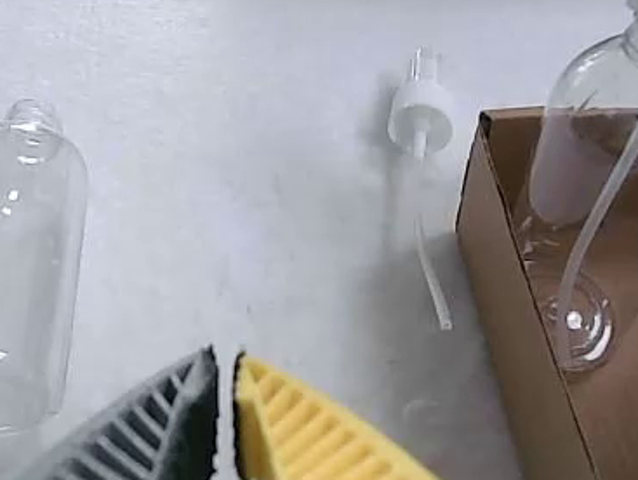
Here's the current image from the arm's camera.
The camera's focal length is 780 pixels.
Prompt: Along the viewing direction, how far away is the table seen at column 240, row 21, in m? Answer in a sentence.
Response: The distance between the lens and the table seen at column 240, row 21 is 0.348 m.

Prompt: Tell me the distance from the viewpoint to point column 150, row 61. Use m. Answer in a sentence.
Response: In camera coordinates, point column 150, row 61 has a depth of 0.328 m.

Prompt: What's the range from the camera to the bare bottle seen at column 6, row 265, in m? Answer in a sentence.
Response: The picture puts the bare bottle seen at column 6, row 265 at a depth of 0.254 m.

Prompt: From the camera, how far is point column 372, row 312, in m? Answer in a sentence.
Response: The distance between the lens and point column 372, row 312 is 0.247 m.

Prompt: Compare the depth of point column 79, row 414 and point column 445, row 207. Which is farther? Answer in a sentence.
Response: Comparing point column 79, row 414 with point column 445, row 207, the object at greater depth is point column 445, row 207.

Prompt: Tell me the distance from the camera to point column 44, row 225. Use m. Answer in a sentence.
Response: Seen from the camera, point column 44, row 225 lies at a depth of 0.266 m.

Prompt: Estimate how far from the lens point column 584, row 472 is. Use m. Answer in a sentence.
Response: As far as I can tell, point column 584, row 472 is 0.171 m from the camera.

Prompt: Compute the depth of point column 51, row 313 in camera coordinates. Use m. Answer in a sentence.
Response: Point column 51, row 313 appears at a camera distance of 0.243 m.

